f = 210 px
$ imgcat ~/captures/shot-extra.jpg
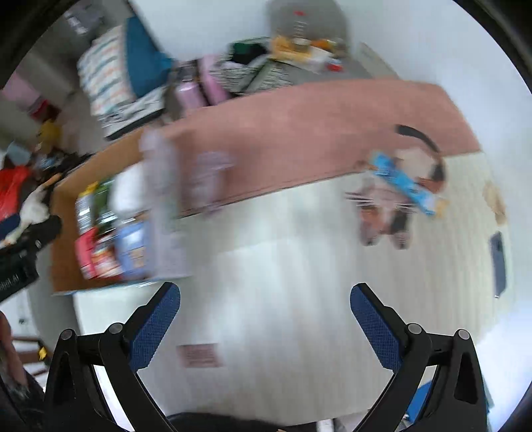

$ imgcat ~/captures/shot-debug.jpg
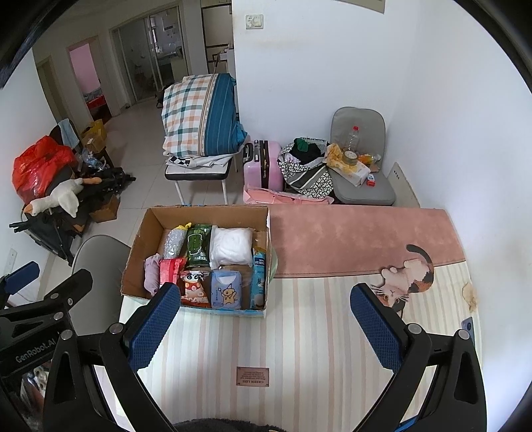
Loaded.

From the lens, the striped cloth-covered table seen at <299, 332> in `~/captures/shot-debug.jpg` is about 427 mm away.
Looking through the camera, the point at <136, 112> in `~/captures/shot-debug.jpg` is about 2906 mm away.
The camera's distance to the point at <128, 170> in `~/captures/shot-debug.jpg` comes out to 1888 mm.
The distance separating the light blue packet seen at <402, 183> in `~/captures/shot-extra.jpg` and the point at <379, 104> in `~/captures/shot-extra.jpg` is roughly 199 mm.
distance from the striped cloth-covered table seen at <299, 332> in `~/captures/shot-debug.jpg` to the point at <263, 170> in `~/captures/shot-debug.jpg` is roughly 883 mm
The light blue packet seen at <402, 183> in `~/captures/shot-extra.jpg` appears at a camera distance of 308 mm.
